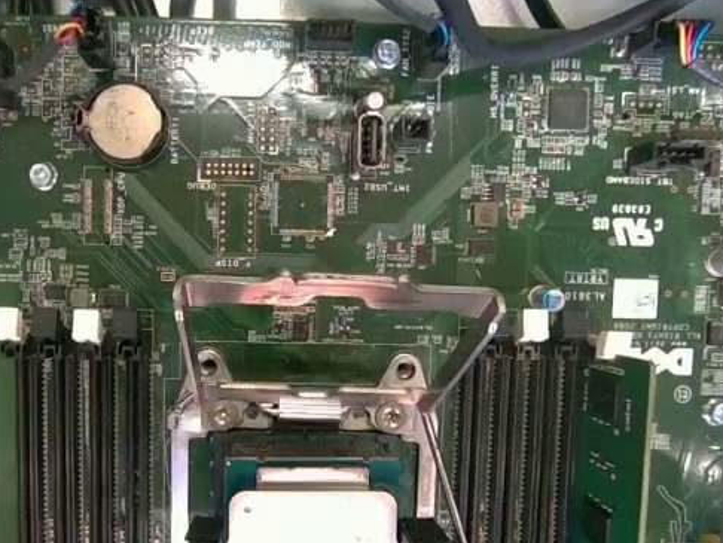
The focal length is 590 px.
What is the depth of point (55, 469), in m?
0.168
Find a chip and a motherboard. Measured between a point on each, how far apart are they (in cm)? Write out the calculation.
Chip: pixel (569, 104), depth ≈ 16.6 cm
Motherboard: pixel (582, 186), depth ≈ 16.8 cm
Offset across the image ≈ 2.3 cm
Depth offset = 16.8 − 16.6 = 0.2 cm
Total distance = √(offset across the image² + depth offset²) = √(2.3² + 0.2²) = 2.3 cm
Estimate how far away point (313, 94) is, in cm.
16.5
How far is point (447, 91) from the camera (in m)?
0.165
